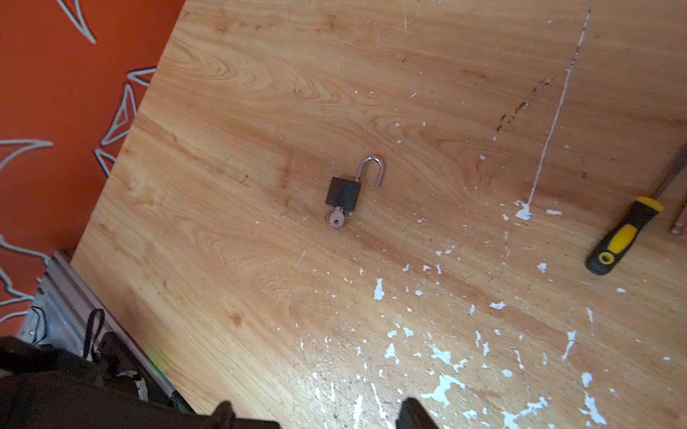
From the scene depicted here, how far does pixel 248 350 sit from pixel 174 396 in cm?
12.8

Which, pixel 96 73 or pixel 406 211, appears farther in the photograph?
pixel 96 73

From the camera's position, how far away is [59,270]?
525 millimetres

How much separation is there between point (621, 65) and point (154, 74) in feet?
1.94

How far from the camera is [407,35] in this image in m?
0.37

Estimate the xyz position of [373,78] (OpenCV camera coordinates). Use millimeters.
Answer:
(32, -139, 371)

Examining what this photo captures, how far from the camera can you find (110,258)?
480 millimetres

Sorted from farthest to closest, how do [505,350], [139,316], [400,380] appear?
[139,316] → [400,380] → [505,350]

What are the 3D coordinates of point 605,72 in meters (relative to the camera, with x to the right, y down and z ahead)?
(0.214, -0.108, 0.292)

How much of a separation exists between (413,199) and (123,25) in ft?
1.75

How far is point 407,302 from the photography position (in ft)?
1.02

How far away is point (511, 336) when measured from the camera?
0.28 m

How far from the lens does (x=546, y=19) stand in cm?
31.8

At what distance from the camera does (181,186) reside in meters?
0.45

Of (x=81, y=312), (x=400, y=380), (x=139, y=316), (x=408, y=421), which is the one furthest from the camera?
(x=81, y=312)

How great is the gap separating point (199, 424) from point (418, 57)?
35.7 cm

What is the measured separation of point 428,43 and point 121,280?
19.79 inches

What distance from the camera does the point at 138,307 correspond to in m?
0.44

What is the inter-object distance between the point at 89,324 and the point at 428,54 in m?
0.53

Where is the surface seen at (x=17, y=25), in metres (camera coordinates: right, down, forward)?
(-0.432, -0.234, 0.412)

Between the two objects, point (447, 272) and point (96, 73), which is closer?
point (447, 272)

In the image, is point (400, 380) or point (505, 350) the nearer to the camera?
point (505, 350)

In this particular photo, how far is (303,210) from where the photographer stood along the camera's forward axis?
1.217 ft
